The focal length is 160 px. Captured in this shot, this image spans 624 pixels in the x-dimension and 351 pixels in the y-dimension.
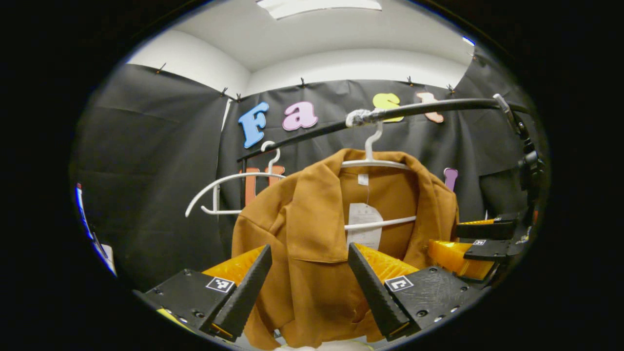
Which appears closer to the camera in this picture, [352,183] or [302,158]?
[352,183]

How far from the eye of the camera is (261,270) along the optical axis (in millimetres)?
105

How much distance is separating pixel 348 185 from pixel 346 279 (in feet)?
0.474

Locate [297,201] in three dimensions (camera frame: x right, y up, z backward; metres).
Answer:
(-0.021, -0.030, -0.182)

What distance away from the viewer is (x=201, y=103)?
0.704 metres

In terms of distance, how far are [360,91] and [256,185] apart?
872mm

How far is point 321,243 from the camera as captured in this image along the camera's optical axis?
6.37 inches

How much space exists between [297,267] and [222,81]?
1891 millimetres

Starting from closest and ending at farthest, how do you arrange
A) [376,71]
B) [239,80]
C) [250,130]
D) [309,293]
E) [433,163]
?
[309,293], [433,163], [250,130], [376,71], [239,80]

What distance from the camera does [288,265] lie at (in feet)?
0.550

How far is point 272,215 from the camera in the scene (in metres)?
0.185

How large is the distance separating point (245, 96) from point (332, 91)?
0.641 metres

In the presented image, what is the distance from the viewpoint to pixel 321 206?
0.585 feet

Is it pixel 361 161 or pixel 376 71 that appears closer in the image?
pixel 361 161

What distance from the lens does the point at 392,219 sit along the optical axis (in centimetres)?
20.1

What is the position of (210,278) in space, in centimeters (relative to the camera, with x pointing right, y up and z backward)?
(-6.7, -7.2, -6.3)

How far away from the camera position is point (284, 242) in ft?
0.584

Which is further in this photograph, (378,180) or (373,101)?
(373,101)

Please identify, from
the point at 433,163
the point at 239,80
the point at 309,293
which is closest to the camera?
the point at 309,293

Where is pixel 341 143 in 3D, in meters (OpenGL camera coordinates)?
(0.130, 0.200, -0.766)

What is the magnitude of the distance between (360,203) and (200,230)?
0.906 metres

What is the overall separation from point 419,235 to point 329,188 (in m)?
0.157

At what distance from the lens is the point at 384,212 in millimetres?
203
